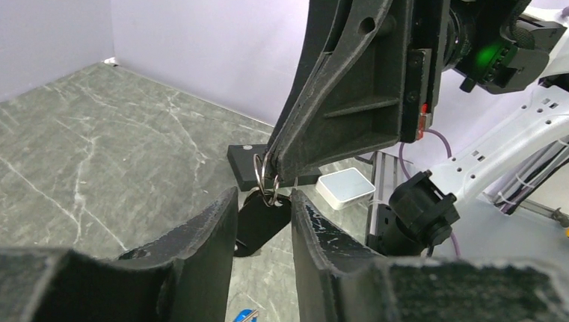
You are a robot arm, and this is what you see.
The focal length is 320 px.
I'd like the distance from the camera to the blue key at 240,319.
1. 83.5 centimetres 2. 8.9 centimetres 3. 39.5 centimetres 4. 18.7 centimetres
3
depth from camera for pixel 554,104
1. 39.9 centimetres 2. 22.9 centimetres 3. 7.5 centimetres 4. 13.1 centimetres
1
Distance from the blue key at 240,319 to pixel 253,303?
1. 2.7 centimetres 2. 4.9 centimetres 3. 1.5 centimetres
1
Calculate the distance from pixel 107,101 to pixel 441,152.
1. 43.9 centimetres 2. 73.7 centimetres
2
